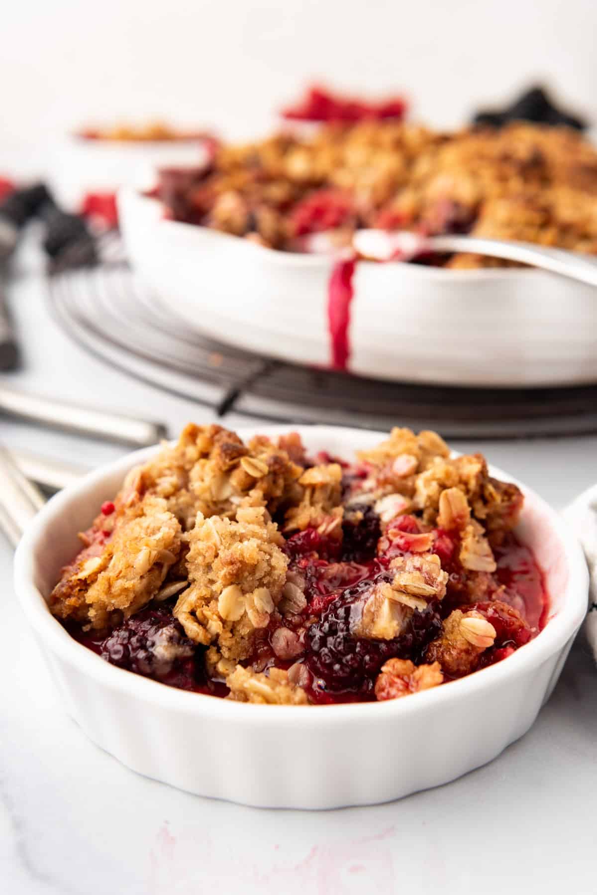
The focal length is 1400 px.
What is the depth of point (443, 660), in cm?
29.7
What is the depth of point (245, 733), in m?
0.281
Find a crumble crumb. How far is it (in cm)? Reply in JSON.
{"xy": [233, 580], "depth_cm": 30.5}
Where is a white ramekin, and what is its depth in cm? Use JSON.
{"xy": [297, 735], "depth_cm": 27.9}
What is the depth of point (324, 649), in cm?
29.6
